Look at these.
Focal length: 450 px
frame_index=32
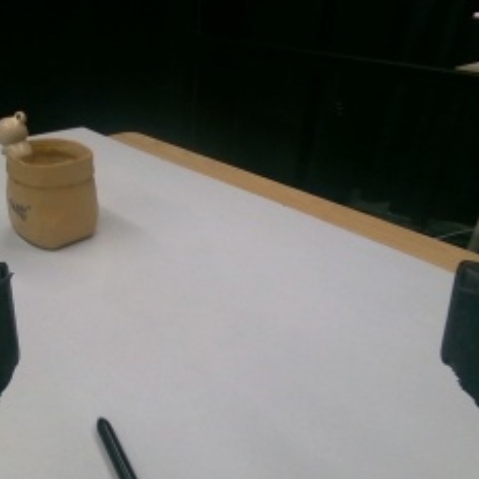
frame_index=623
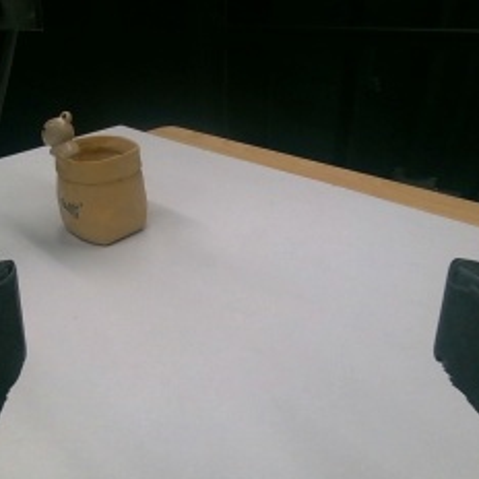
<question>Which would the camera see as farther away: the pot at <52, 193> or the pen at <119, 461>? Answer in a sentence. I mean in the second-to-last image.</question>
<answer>Of the two, the pot at <52, 193> and the pen at <119, 461>, the farther is the pot.</answer>
